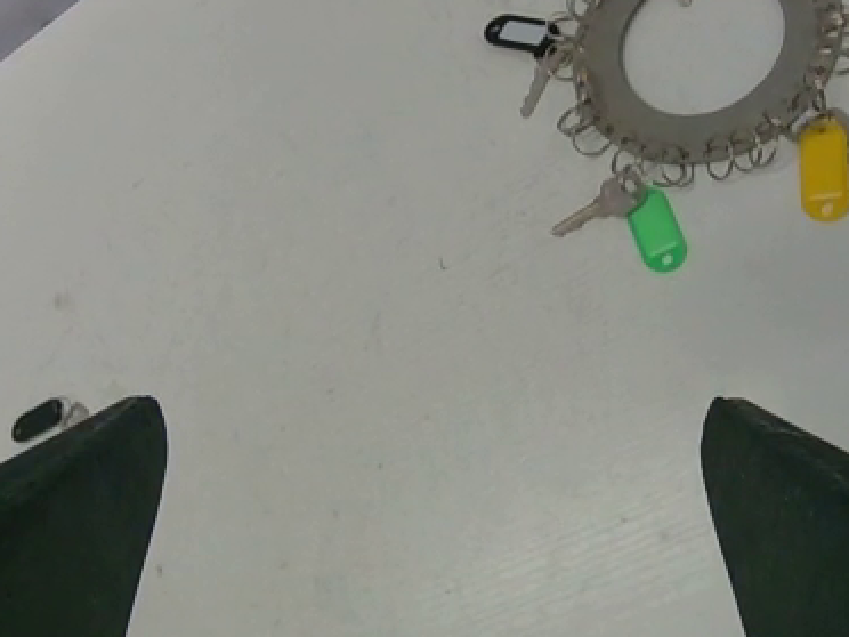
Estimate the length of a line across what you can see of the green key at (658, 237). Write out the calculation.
Real size ≈ 4.0 cm
Endpoints: (642, 200), (673, 269)
Apparent size = √((673 - 642)² + (269 - 200)²) = 76 px
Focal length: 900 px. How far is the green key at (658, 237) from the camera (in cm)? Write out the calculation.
Distance from the camera = focal length × real size / apparent size = 900 × 4.0 / 76 = 47.4 cm
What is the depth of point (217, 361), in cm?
57.0
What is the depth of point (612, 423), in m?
0.44
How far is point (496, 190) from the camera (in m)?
0.51
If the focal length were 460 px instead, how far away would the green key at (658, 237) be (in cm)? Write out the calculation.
Distance from the camera = focal length × real size / apparent size = 460 × 4.0 / 76 = 24.2 cm
